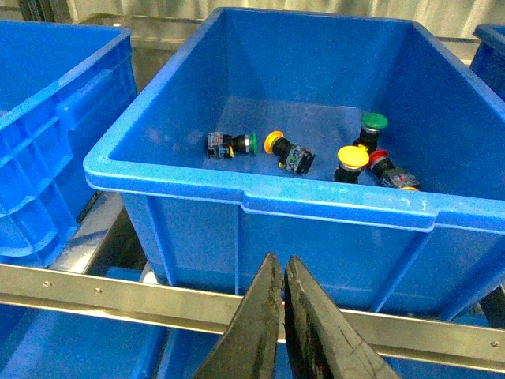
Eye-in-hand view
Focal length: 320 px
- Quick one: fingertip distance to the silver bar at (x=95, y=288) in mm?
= 273
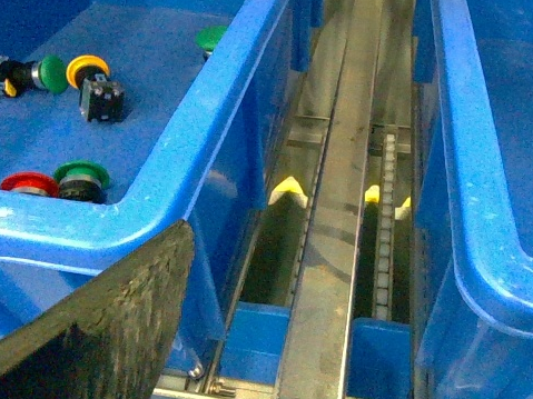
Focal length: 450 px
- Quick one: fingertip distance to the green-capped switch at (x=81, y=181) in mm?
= 304
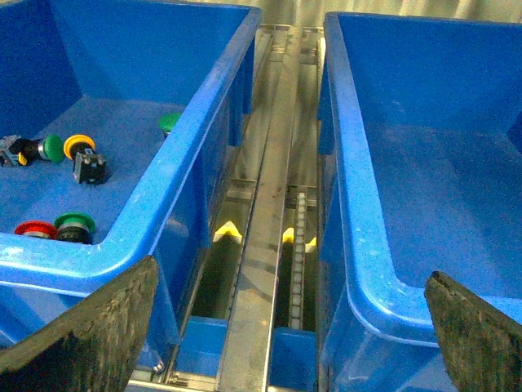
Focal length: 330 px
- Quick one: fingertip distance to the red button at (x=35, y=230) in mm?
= 329
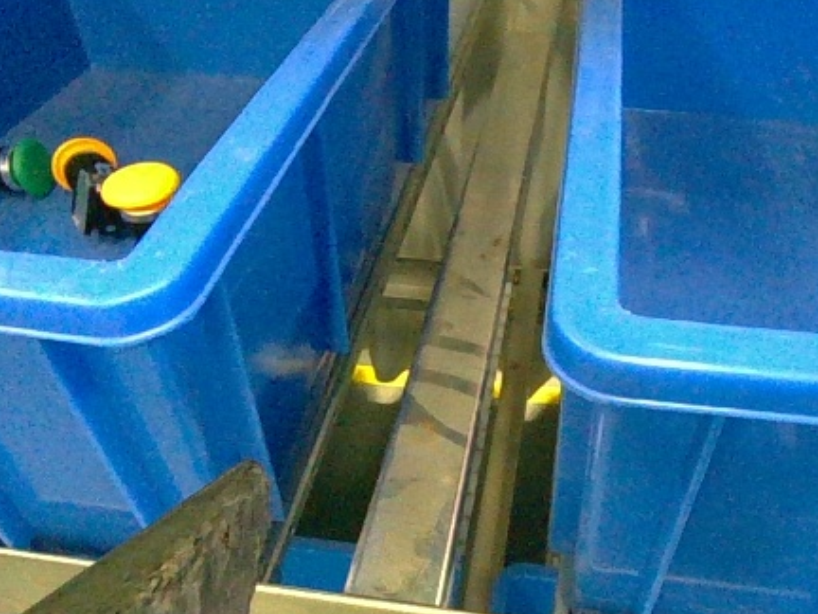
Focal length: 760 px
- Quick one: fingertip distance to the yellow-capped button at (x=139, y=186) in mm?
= 441
